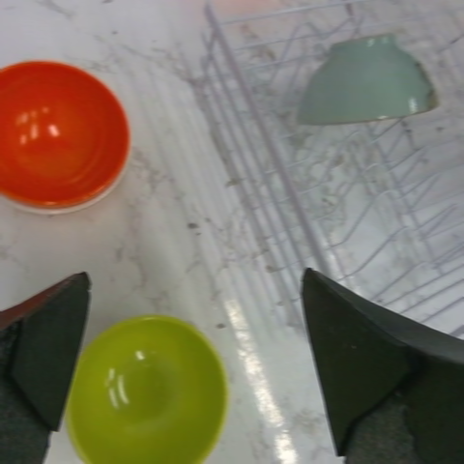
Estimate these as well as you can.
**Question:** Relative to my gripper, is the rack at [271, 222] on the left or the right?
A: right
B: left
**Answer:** A: right

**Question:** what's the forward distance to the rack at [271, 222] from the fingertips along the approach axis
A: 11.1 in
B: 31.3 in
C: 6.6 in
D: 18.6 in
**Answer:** C: 6.6 in

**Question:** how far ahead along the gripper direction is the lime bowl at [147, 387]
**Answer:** 0.6 in

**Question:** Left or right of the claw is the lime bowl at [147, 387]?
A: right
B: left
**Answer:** B: left

